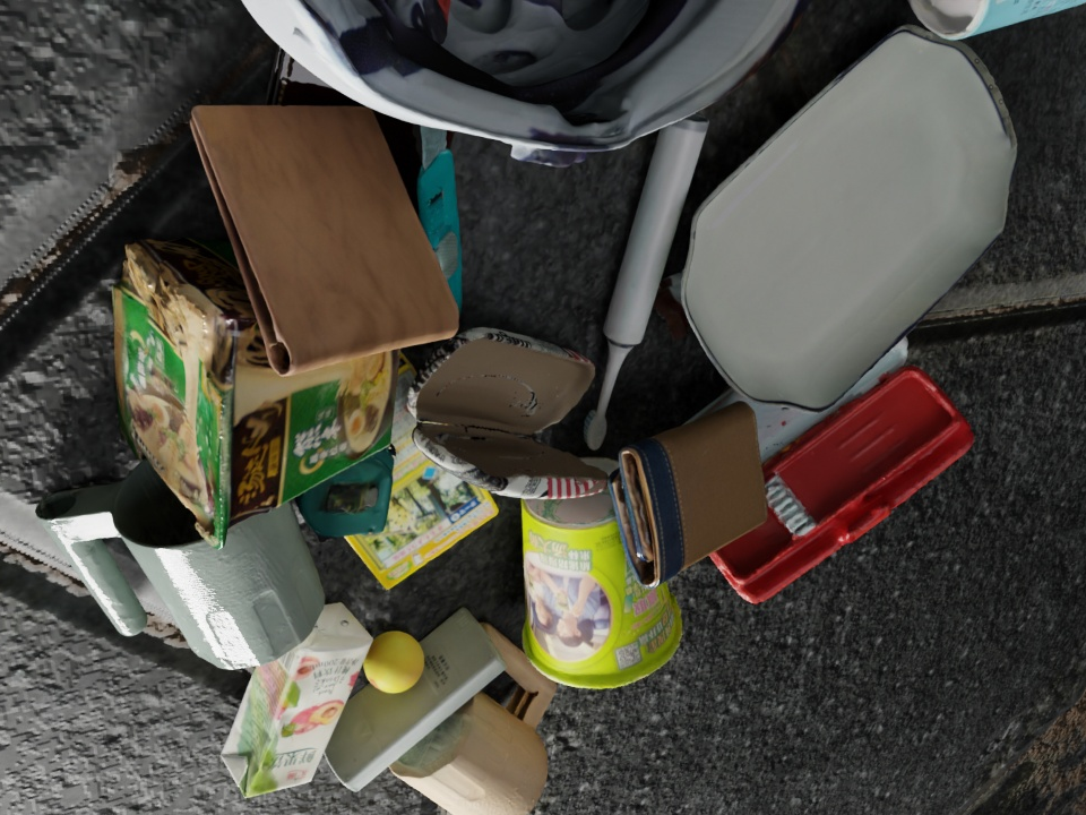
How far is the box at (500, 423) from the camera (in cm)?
59.1
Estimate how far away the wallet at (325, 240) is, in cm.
45.0
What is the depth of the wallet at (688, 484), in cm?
65.0
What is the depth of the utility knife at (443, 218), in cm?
51.6
